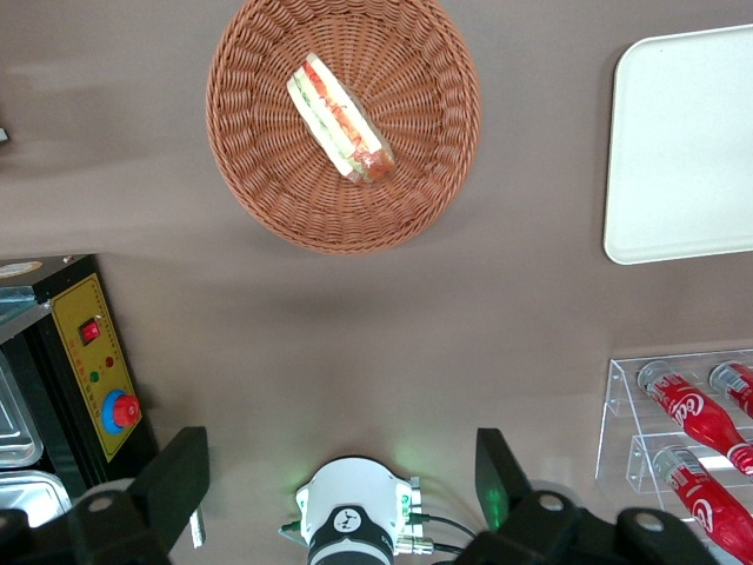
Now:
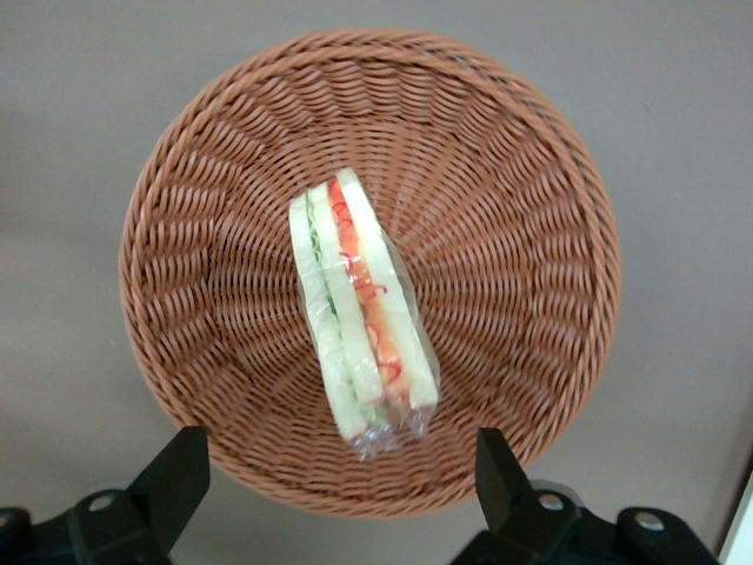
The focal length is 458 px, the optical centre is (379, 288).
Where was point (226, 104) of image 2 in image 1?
[236, 36]
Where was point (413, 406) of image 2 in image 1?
[371, 152]
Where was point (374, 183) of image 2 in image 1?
[328, 57]
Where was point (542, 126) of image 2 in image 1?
out of view
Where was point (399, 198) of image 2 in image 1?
[345, 62]
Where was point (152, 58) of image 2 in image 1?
[183, 24]
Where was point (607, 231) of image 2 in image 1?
[457, 41]
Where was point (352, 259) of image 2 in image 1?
[325, 97]
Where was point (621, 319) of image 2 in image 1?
[500, 98]
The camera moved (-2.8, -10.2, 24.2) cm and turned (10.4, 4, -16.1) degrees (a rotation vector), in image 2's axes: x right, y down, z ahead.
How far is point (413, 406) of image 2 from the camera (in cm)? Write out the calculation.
Match in image 1: (371, 152)
Lens distortion: small
Corrected for the turn = (371, 152) rotated by (-10.4, -4, 16.1) degrees = (366, 236)
Parallax in y = 236 - 406 = -170 px
Pixels from centre = 236 - 288 = -52 px
Depth = (focal length * move down - pixels from centre * move ahead) / parallax = (458 * (-10.2) - (-52) * 24.2) / (-170) = (-4671.6 - (-1258.4)) / (-170) = -3413.2 / (-170) = 20.1 cm
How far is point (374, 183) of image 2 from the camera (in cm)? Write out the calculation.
Match in image 1: (328, 57)
Lens distortion: small
Corrected for the turn = (328, 57) rotated by (-10.4, -4, 16.1) degrees = (351, 143)
Parallax in y = 143 - 183 = -40 px
Pixels from centre = 143 - 288 = -145 px
Depth = (focal length * move down - pixels from centre * move ahead) / parallax = (458 * (-10.2) - (-145) * 24.2) / (-40) = (-4671.6 - (-3509)) / (-40) = -1162.6 / (-40) = 29.1 cm
